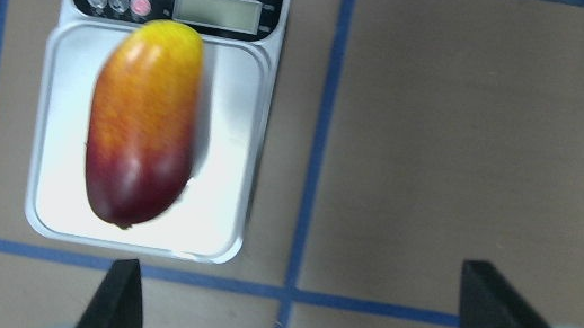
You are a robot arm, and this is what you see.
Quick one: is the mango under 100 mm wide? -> yes
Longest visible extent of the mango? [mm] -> 115
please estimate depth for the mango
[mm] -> 281
